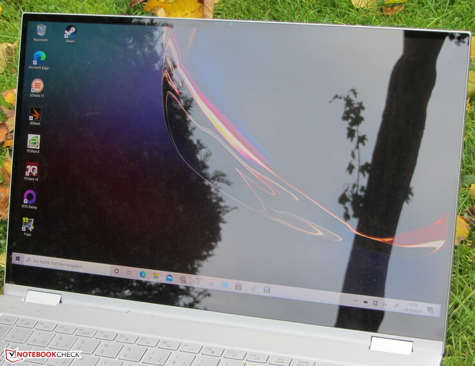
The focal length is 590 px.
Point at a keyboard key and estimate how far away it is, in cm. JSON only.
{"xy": [156, 356], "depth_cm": 43.1}
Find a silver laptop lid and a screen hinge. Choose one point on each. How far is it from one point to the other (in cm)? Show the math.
Silver laptop lid: at (241, 168), depth: about 44.2 cm
Screen hinge: at (391, 345), depth: about 42.0 cm
Gap across the image: about 16.4 cm
Depth gap = 44.2 - 42.0 = 2.2 cm
Total distance = sqrt(gap across the image^2 + depth gap^2) = sqrt(16.4^2 + 2.2^2) = 16.5 cm
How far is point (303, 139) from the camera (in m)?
0.434
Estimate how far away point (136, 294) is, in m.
0.456
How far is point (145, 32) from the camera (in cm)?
45.8
